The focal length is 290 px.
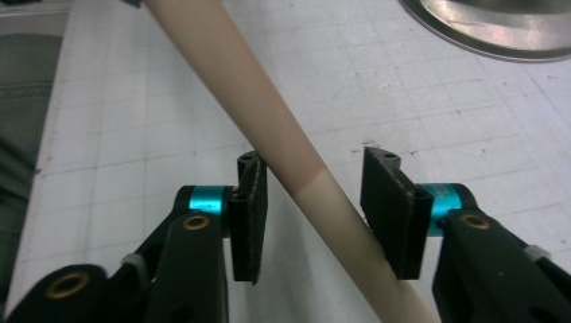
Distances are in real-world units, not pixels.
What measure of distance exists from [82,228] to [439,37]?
225 mm

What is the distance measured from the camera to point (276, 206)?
0.133 meters

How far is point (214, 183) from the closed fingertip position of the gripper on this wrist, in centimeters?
4.9

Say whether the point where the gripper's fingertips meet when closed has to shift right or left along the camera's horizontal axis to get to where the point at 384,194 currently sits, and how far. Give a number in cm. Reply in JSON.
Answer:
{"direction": "right", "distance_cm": 1.9}

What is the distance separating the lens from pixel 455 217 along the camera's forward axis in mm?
67

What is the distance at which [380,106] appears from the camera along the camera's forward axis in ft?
0.527

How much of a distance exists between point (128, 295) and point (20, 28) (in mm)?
1465

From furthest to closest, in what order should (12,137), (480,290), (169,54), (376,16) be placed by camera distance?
(12,137), (376,16), (169,54), (480,290)

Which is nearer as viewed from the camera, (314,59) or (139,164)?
(139,164)

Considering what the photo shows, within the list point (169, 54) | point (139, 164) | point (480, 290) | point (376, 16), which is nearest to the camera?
point (480, 290)

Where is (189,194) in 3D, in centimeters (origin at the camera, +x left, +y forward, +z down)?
(2.5, 7.6, 0.9)

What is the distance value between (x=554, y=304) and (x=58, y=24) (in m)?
1.454

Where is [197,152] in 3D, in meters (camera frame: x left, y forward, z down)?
(0.044, 0.145, -0.004)

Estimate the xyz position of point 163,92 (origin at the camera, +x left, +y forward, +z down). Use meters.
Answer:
(0.068, 0.162, -0.038)

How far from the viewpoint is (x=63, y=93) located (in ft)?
0.525

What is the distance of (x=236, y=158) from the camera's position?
14.4 centimetres

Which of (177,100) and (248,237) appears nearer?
(248,237)

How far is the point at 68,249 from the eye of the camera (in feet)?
0.402

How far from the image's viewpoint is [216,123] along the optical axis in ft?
0.502

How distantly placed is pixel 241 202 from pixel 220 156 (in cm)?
7.9

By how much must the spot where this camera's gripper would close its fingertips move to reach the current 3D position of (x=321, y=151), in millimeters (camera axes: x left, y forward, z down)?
(-9, 34, -11)

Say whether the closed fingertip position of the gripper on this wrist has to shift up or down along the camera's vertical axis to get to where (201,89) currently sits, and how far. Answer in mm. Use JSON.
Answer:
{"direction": "up", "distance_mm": 46}

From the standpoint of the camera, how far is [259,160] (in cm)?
8.9

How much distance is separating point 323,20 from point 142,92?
0.122 m

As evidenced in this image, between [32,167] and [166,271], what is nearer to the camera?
[166,271]

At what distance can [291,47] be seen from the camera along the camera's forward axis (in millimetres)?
180

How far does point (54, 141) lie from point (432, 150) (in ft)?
0.628
